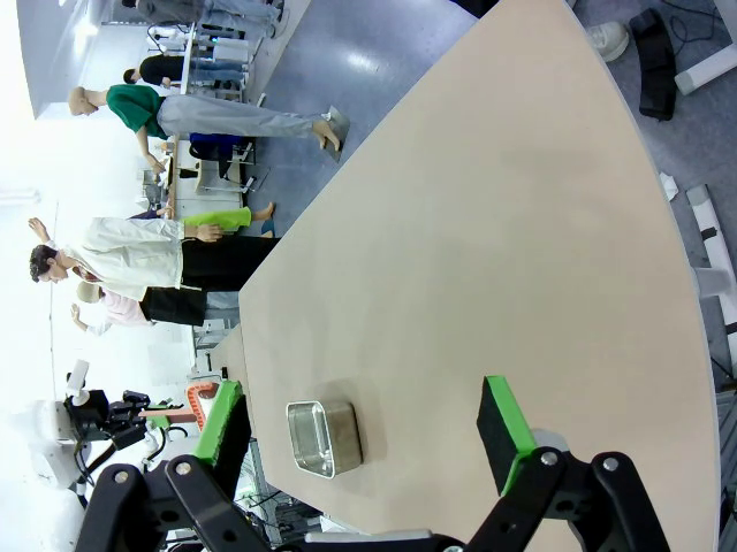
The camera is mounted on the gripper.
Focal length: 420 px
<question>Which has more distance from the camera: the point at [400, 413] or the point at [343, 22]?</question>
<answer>point at [343, 22]</answer>
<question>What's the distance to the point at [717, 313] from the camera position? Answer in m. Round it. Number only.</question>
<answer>0.8</answer>
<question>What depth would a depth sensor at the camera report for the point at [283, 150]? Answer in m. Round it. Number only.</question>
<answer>3.5</answer>
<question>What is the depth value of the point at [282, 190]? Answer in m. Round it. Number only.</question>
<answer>3.5</answer>
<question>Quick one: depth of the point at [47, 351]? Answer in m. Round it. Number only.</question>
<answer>4.1</answer>
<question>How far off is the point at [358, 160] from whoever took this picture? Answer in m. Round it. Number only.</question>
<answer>0.6</answer>
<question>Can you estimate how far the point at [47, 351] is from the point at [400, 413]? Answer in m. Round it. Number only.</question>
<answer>5.5</answer>
